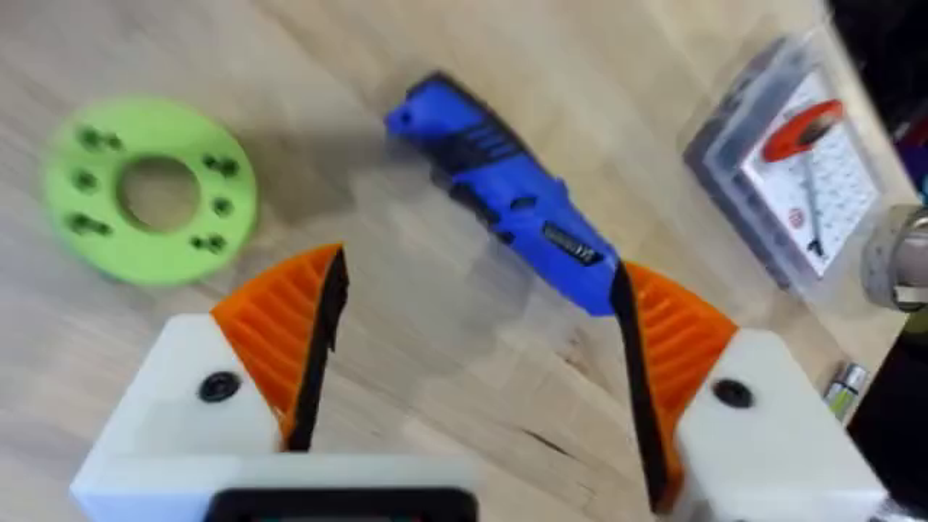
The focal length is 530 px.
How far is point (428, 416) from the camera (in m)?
0.358
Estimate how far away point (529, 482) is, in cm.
40.0
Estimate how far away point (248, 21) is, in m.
0.273
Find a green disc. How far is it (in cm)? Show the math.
Location: (123, 131)
Endpoints: (150, 97), (150, 283)
Apparent size = 283 - 97 = 186 px
True size ≈ 8.9 cm
Distance from the camera = focal length * true size / apparent size = 530 * 8.9 / 186 = 25.4 cm
